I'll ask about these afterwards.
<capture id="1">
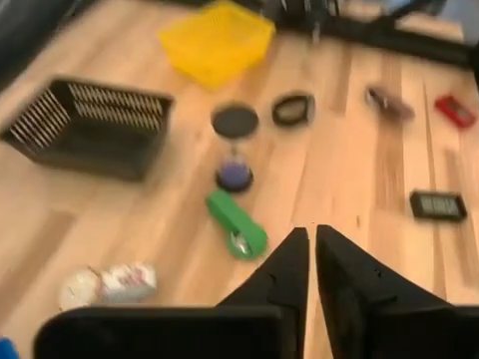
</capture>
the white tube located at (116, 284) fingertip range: 9.2 inches
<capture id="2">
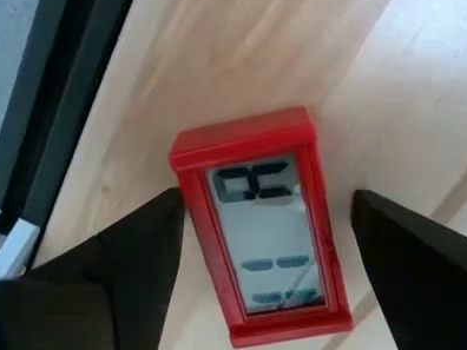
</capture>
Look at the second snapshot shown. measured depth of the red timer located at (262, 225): 3.5 inches
